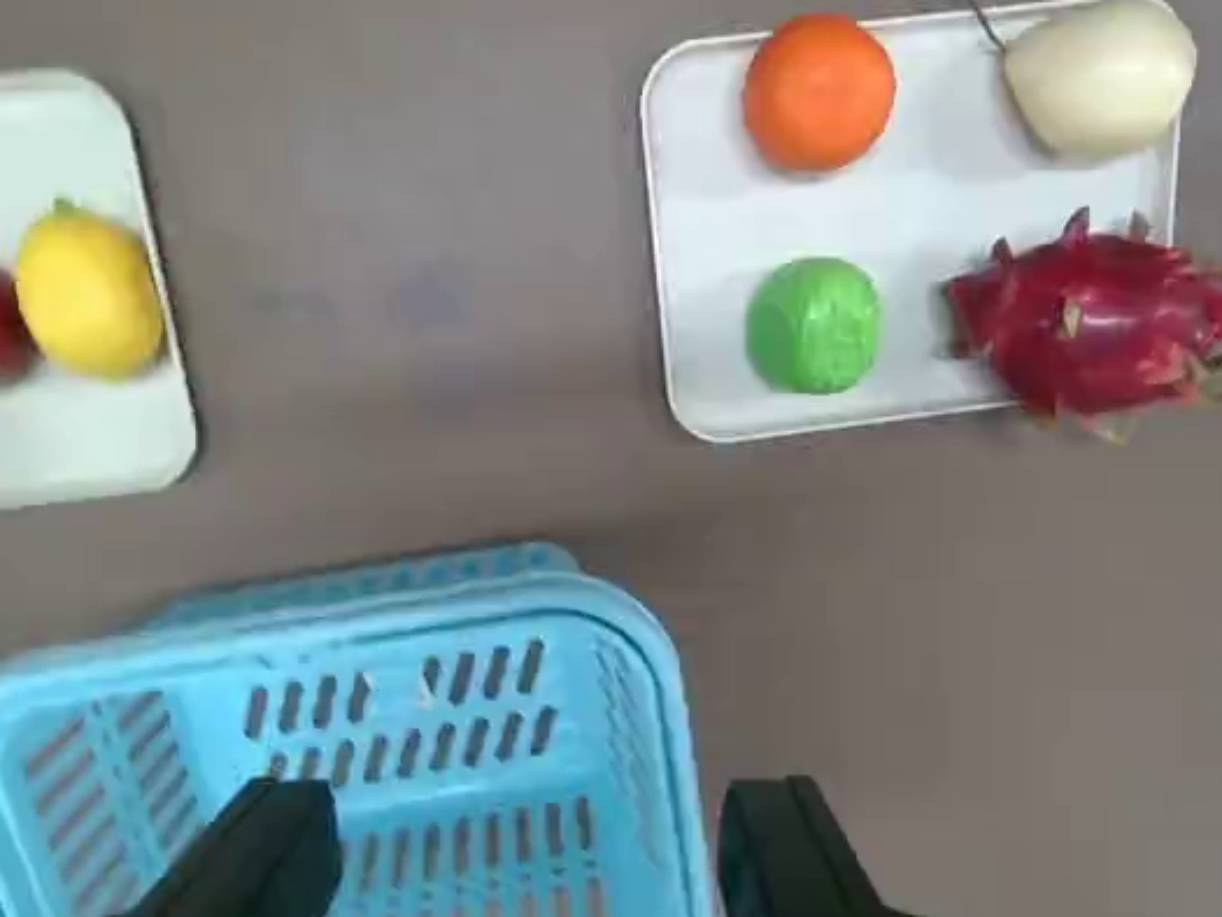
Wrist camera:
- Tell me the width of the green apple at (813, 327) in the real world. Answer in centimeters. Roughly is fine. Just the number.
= 8
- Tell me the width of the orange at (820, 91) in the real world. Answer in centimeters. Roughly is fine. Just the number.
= 7
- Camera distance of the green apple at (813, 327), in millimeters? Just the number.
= 460
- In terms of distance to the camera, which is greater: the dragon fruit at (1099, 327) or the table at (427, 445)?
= table
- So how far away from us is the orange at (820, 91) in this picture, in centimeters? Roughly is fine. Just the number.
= 43
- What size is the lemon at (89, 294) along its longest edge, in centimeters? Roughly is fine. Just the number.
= 9
